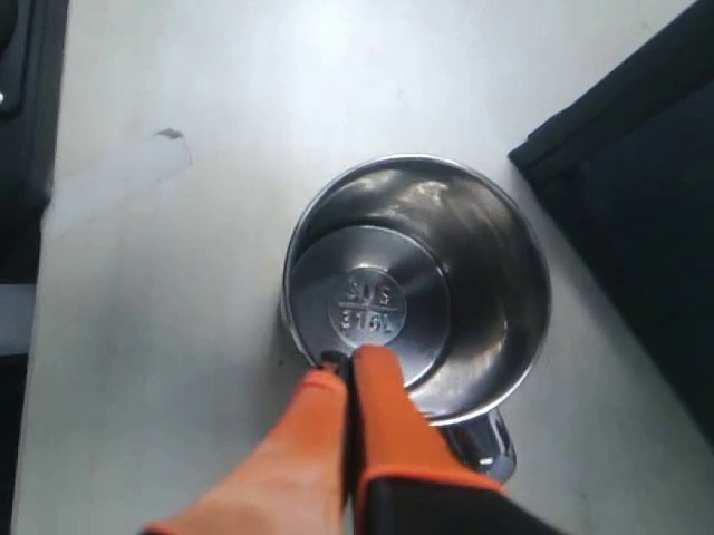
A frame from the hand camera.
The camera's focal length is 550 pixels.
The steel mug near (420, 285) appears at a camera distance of 246 millimetres.
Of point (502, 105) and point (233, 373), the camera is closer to point (233, 373).
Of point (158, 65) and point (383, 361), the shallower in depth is point (383, 361).
